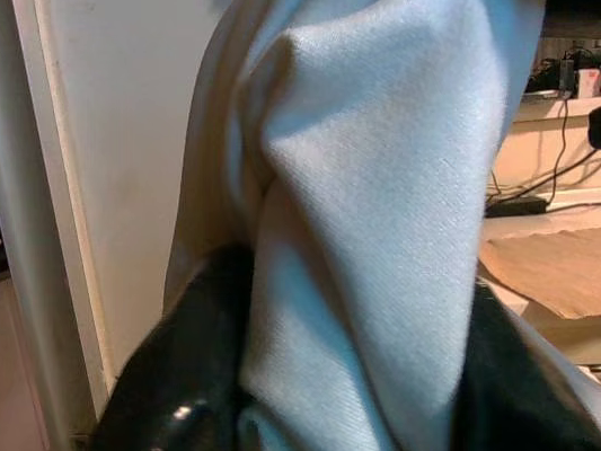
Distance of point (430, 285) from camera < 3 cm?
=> No
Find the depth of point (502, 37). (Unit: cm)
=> 6.3 cm
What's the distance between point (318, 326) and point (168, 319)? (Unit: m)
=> 0.022 m
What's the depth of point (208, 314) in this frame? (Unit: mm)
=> 65 mm
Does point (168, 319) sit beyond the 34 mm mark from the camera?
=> Yes
